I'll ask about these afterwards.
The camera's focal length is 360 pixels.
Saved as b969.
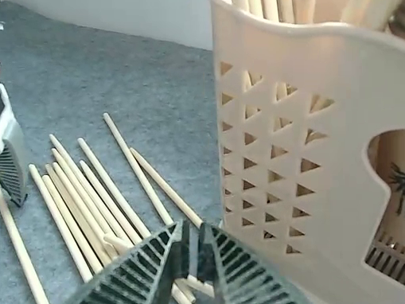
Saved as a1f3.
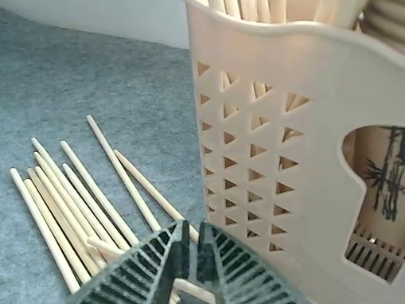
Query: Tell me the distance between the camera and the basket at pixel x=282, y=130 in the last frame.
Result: Around 147mm
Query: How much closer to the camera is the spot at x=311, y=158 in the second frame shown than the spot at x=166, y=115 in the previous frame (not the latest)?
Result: 223mm
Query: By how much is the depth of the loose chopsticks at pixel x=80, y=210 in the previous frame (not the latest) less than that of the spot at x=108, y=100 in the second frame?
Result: 133mm
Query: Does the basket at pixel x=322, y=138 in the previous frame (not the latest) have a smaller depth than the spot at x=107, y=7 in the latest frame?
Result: Yes
